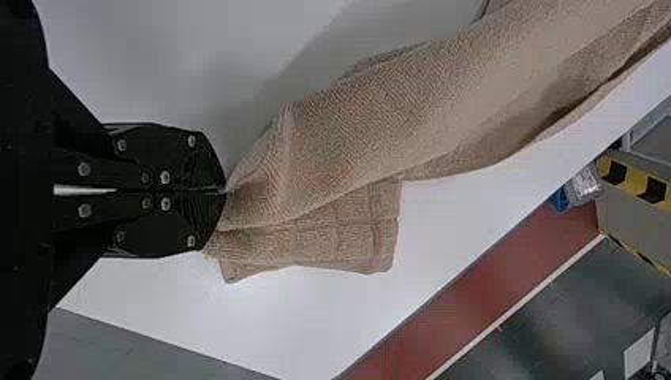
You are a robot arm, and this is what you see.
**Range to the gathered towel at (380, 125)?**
About 19.8 centimeters

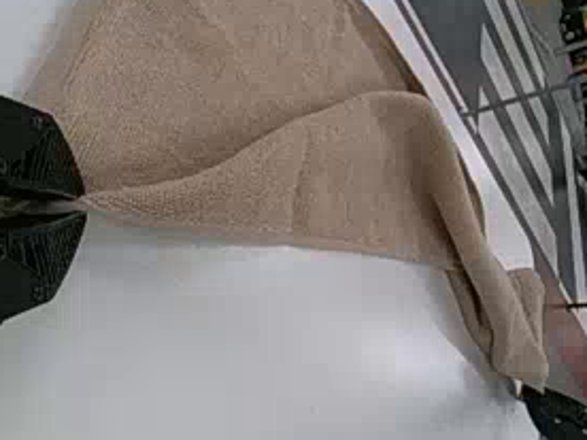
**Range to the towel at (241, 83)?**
About 30.0 centimeters

